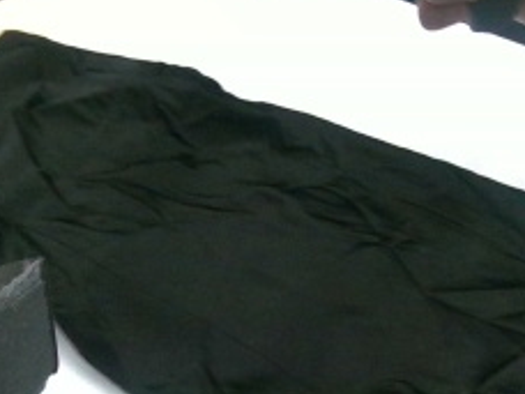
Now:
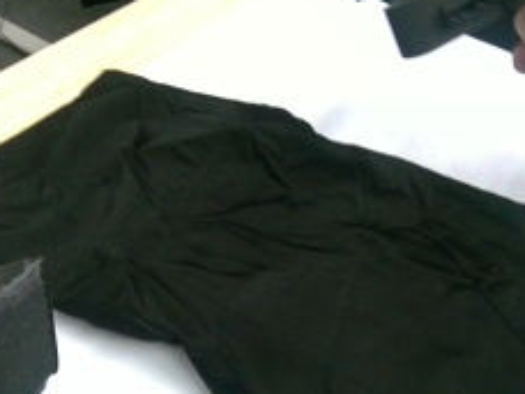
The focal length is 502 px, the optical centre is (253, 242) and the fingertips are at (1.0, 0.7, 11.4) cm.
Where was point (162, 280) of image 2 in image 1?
[31, 236]
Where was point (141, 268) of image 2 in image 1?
[9, 224]
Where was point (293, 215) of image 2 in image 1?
[191, 173]
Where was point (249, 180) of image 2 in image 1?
[148, 139]
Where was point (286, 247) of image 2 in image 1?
[180, 205]
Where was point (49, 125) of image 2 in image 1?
out of view
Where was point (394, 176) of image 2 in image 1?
[304, 133]
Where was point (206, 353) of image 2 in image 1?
[71, 310]
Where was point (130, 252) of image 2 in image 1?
out of view
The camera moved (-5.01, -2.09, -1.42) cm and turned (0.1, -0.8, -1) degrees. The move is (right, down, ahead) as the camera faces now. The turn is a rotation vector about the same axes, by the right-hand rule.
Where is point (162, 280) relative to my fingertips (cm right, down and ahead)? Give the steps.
Same point in image 1: (31, 236)
Lens distortion: small
With the camera's turn undone = (31, 236) rotated by (-0.1, 0.8, 1) degrees = (39, 233)
Disparity in x = 39 − 162 = -123 px
Pixels from centre = 39 − 253 = -214 px
Depth = (focal length × move right − pixels from centre × move ahead) / disparity = (502 × (-5.01) − (-214) × (-1.42)) / (-123) = (-2515.02 − 303.88) / (-123) = -2818.9 / (-123) = 22.9 cm
Right of the camera = (x − centre x) × depth / focal length = (162 − 253) × 22.9 / 502 = -4.2 cm
Down from the camera = (y − centre y) × depth / focal length = (280 − 242) × 22.9 / 502 = 1.7 cm
Offset = (right, down, depth) − fingertips = (-4.2, 1.7, 22.9) − (1.0, 0.7, 11.4) = (-5.2, 1.0, 11.5) cm
Would closing now pinch that exact spot? no
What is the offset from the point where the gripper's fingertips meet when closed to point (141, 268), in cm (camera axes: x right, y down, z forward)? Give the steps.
Same point in image 1: (9, 224)
Lens distortion: small
With the camera's turn undone = (9, 224) rotated by (-0.1, 0.8, 1) degrees = (18, 221)
Disparity in x = 18 − 141 = -123 px
Pixels from centre = 18 − 253 = -235 px
Depth = (focal length × move right − pixels from centre × move ahead) / disparity = (502 × (-5.01) − (-235) × (-1.42)) / (-123) = (-2515.02 − 333.7) / (-123) = -2848.72 / (-123) = 23.2 cm
Right of the camera = (x − centre x) × depth / focal length = (141 − 253) × 23.2 / 502 = -5.2 cm
Down from the camera = (y − centre y) × depth / focal length = (268 − 242) × 23.2 / 502 = 1.2 cm
Offset = (right, down, depth) − fingertips = (-5.2, 1.2, 23.2) − (1.0, 0.7, 11.4) = (-6.2, 0.5, 11.8) cm
Would closing now pinch that exact spot? no
